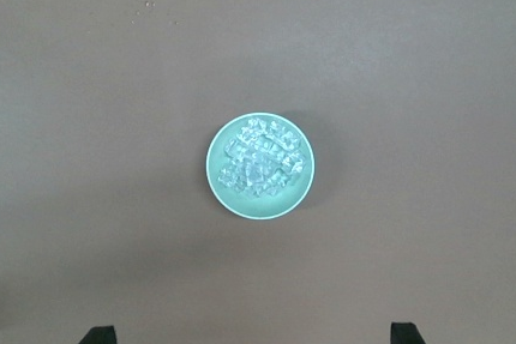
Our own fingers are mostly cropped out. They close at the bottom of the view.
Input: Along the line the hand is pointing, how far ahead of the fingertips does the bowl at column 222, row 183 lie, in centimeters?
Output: Looks like 43.1 centimeters.
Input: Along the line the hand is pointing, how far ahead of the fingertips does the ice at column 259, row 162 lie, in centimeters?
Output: Looks like 43.7 centimeters.
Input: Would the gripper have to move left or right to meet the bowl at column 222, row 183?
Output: I'd say left.
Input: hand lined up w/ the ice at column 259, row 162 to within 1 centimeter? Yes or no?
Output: no
